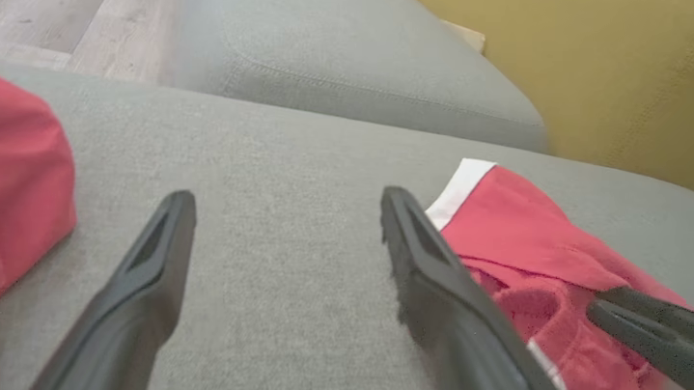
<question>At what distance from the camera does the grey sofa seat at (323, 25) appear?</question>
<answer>68.4 cm.</answer>
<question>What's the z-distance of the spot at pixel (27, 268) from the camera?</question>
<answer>18.3 cm.</answer>
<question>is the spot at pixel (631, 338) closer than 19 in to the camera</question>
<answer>Yes.</answer>
